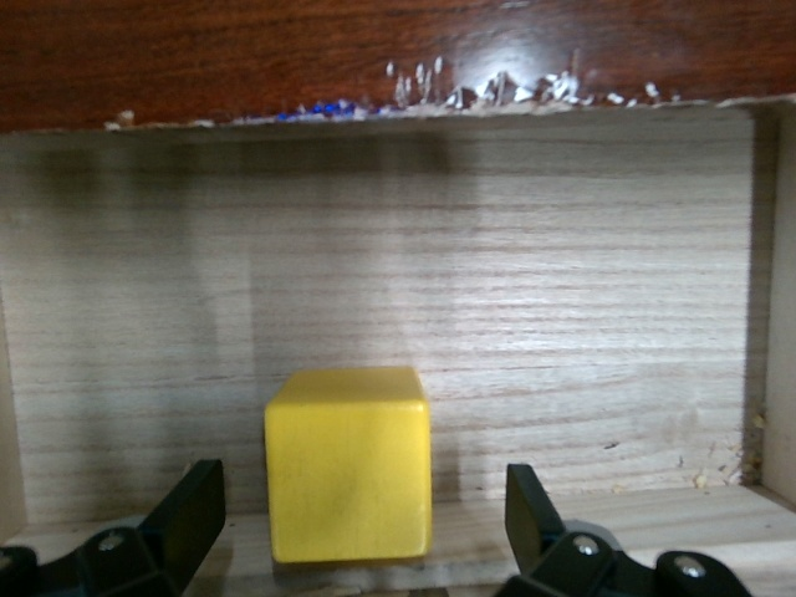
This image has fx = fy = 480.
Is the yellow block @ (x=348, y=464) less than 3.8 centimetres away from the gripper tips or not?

yep

